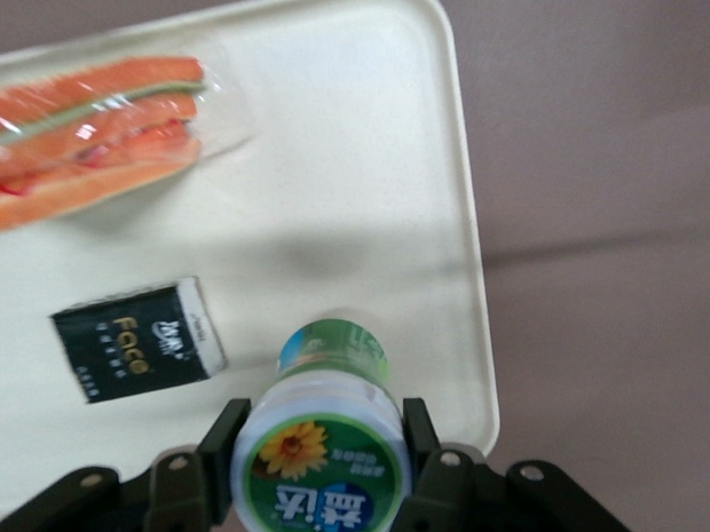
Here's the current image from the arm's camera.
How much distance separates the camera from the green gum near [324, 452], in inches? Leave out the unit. 4.9
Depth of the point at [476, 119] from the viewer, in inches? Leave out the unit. 8.8
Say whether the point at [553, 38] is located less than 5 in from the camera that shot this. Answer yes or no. No.
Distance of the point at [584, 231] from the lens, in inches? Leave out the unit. 9.2
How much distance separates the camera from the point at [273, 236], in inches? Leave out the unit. 9.4
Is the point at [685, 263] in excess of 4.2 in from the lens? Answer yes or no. Yes.
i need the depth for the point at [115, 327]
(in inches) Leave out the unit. 8.9
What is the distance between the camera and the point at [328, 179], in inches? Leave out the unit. 9.1
